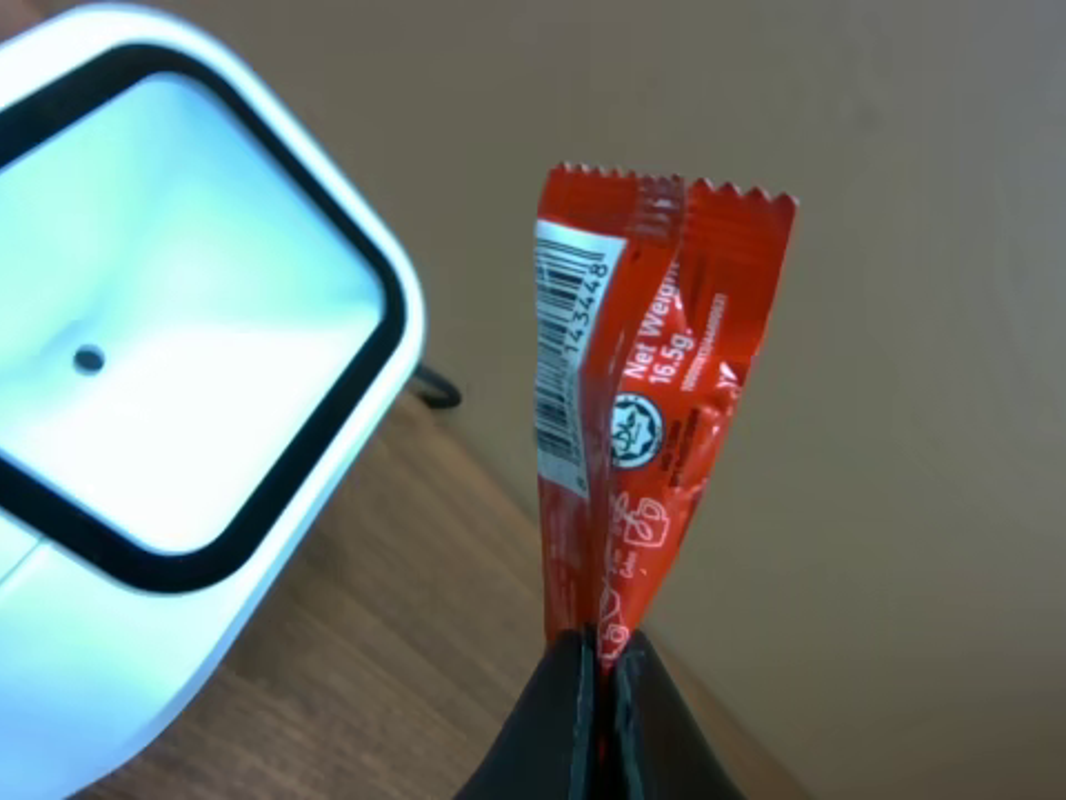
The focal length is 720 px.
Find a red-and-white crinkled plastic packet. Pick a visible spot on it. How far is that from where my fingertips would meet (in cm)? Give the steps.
Where the fingertips would meet: at (600, 662), depth: about 9.5 cm
Red-and-white crinkled plastic packet: at (660, 247), depth: about 7.8 cm
Forward = object depth - fingertip depth = 7.8 - 9.5 = -1.7 cm
Right of the fingertips: about 0.7 cm
Down from the fingertips: about -5.1 cm
Total distance = sqrt(forward^2 + right^2 + down^2) = sqrt((-1.7)^2 + 0.7^2 + (-5.1)^2) = 5.4 cm
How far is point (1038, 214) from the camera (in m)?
0.242
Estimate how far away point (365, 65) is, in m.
0.225
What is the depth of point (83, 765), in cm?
11.2
